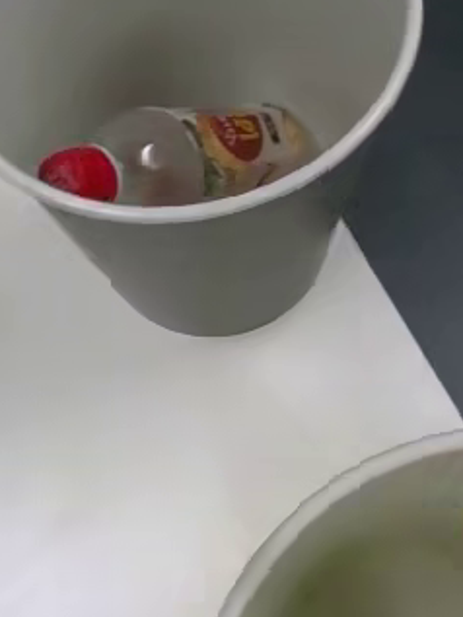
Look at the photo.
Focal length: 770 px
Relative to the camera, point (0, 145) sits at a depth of 351 mm.
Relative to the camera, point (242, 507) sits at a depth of 476 mm.
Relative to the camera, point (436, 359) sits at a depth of 1269 mm.
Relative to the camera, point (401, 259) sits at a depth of 1331 mm.
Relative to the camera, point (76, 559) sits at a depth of 471 mm.
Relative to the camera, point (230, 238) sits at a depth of 317 mm.
